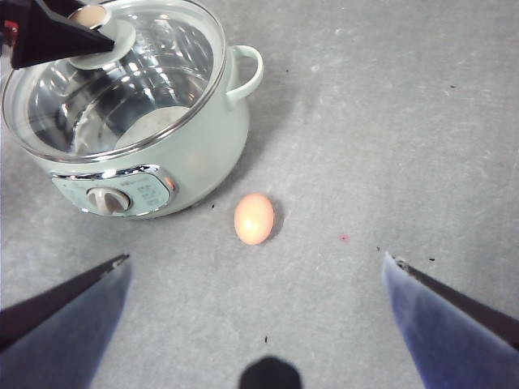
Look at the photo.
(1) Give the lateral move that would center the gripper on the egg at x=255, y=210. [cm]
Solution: Left: 1.1 cm
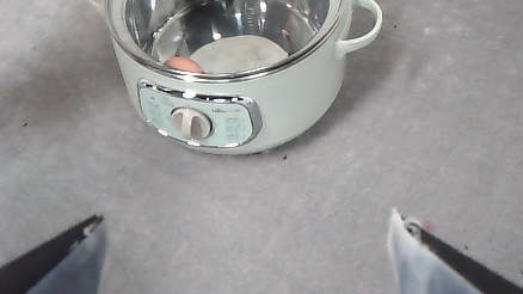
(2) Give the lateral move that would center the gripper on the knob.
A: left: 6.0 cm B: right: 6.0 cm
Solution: A
